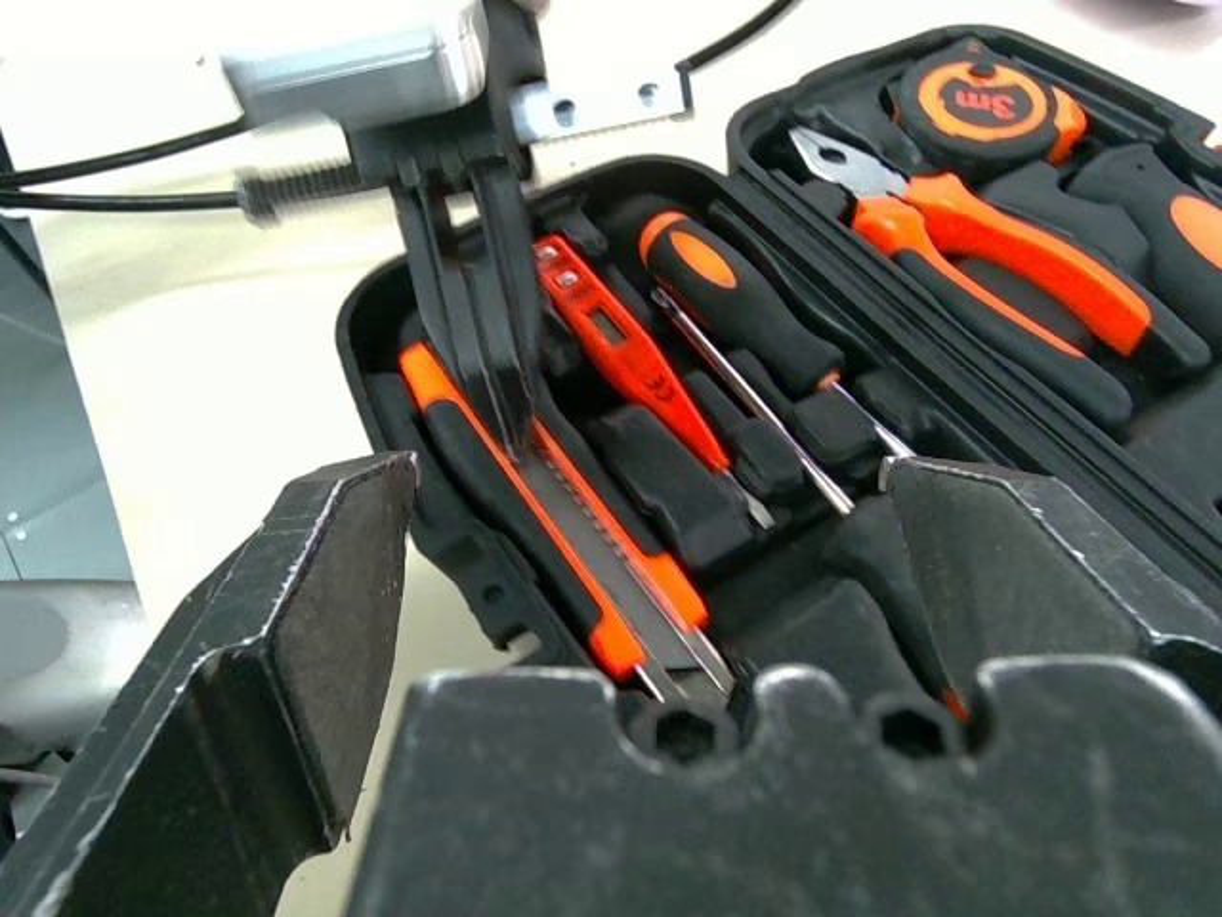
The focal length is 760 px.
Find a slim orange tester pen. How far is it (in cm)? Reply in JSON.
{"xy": [611, 352], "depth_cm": 22.8}
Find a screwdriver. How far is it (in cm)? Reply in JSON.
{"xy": [736, 308], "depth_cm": 23.0}
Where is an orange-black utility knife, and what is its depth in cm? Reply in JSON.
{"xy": [575, 575], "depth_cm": 18.8}
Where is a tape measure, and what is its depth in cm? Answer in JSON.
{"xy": [974, 98], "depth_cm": 27.5}
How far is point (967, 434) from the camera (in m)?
0.202
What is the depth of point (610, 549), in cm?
19.2
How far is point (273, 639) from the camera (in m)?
0.060
